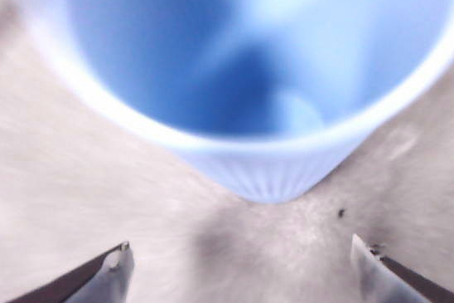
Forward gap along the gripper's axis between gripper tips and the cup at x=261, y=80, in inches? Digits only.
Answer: 2.0
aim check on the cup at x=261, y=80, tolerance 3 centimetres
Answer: No.
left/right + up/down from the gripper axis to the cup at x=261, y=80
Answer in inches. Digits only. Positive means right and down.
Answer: [0.3, -2.1]
